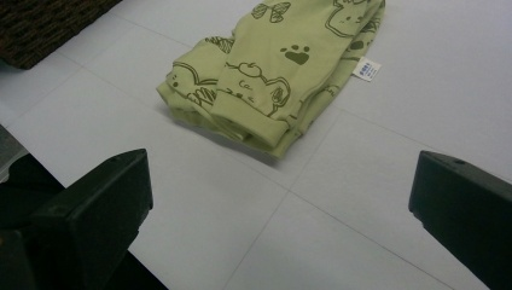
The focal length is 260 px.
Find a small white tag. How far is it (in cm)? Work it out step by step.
Position in the image: (367, 69)
Edges: (358, 65), (376, 74)
Size in the image = sqrt((376 - 358)^2 + (74 - 65)^2) = 20 px
True size ≈ 2.0 cm
Depth = focal length * true size / size in the image = 260 * 2.0 / 20 = 26.0 cm
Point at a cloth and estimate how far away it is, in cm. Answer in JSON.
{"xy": [251, 86], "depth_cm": 23.1}
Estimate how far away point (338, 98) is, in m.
0.248
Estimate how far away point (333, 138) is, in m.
0.228
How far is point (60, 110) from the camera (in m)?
0.293
